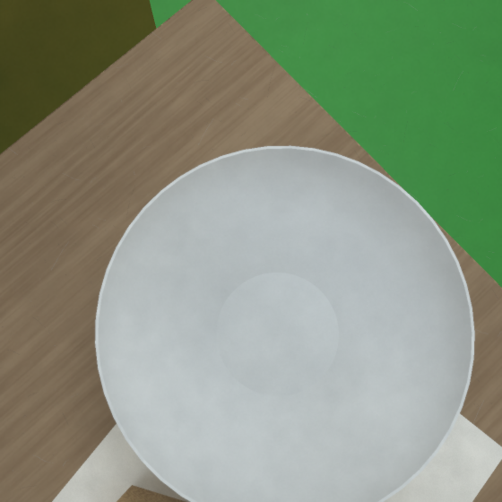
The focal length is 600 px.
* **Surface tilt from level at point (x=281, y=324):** 0°
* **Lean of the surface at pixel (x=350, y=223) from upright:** 42°
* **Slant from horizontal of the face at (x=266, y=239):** 40°
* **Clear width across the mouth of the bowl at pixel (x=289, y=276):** 23cm
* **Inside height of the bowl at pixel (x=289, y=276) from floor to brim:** 8cm
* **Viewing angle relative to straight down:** 11°
